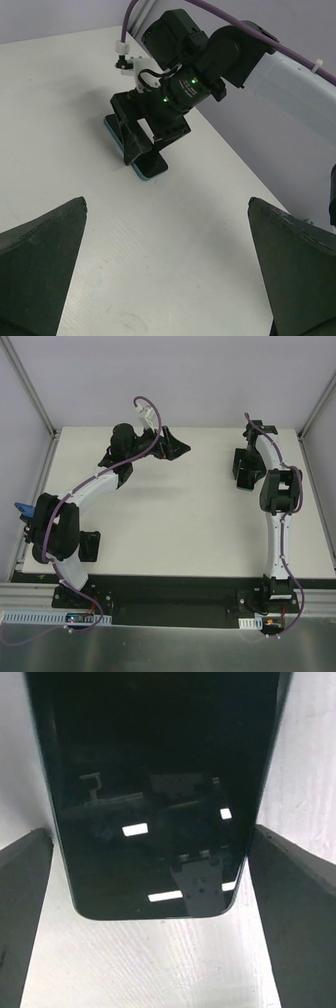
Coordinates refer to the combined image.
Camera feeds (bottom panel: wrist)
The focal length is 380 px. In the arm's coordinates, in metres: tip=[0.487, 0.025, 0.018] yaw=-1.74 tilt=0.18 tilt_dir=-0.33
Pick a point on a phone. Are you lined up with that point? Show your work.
Phone: at (154, 722)
Where the gripper would land: (147, 830)
Gap right in the image ~ 0.002 m
Gap up in the image ~ 0.051 m
Image right, in the arm's axes = (cos(yaw), sin(yaw)) = (cos(-1.74), sin(-1.74)) = (-0.168, -0.986)
Image up, in the arm's axes = (-sin(yaw), cos(yaw)) = (0.986, -0.168)
Move = gap right * image right + gap up * image up = 0.002 * (-0.168, -0.986) + 0.051 * (0.986, -0.168) = (0.050, -0.011) m
New position = tip + move = (0.487, 0.025) + (0.050, -0.011) = (0.537, 0.014) m
Length of the move = sqrt(0.050**2 + (-0.011)**2) = 0.051 m
Lined up (within 0.02 m)? 0.051 >= 0.02, so no
